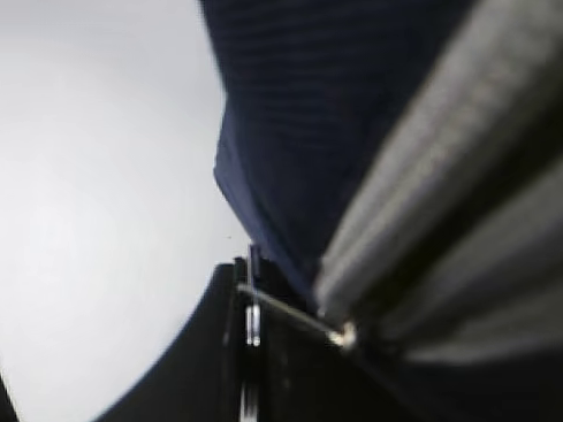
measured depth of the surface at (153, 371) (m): 0.079
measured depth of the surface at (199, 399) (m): 0.072
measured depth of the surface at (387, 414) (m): 0.070
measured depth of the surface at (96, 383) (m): 0.161
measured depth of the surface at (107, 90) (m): 0.194
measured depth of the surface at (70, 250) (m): 0.174
